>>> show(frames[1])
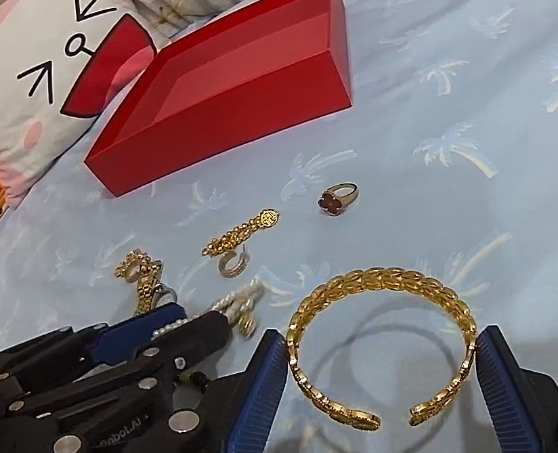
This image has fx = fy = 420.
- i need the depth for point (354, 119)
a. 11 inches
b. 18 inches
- a
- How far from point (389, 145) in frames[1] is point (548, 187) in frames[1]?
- 4 inches
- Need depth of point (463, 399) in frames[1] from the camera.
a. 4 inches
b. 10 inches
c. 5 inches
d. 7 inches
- c
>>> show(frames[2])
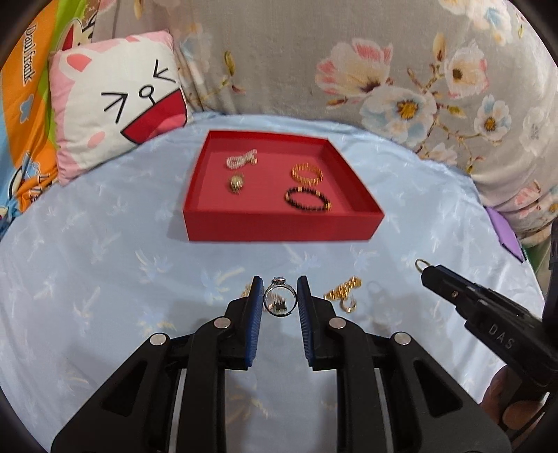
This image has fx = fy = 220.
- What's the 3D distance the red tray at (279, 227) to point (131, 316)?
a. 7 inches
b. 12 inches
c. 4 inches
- a
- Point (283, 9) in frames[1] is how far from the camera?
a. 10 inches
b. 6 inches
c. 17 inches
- c
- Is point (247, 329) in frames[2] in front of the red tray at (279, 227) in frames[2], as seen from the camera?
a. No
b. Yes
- b
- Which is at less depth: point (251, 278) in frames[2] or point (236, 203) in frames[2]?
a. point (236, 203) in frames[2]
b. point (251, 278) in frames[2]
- b
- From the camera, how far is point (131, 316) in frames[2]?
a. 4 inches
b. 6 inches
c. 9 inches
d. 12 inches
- b
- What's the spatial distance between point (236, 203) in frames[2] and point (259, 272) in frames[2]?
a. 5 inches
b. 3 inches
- a
